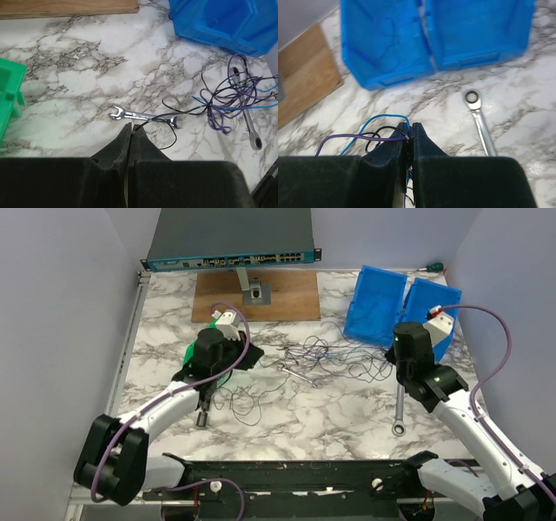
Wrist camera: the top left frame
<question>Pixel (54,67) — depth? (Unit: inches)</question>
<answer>It's 10.4 in away.</answer>
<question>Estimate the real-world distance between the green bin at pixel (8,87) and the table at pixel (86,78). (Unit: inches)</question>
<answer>Close to 5.1 in.</answer>
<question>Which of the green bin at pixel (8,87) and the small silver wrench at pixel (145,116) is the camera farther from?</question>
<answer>The small silver wrench is farther.</answer>
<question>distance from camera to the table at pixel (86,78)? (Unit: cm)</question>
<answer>The depth is 28.3 cm.</answer>
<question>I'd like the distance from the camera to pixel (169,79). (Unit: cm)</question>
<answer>37.0 cm, roughly.</answer>
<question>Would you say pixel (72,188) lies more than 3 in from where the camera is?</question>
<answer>No.</answer>
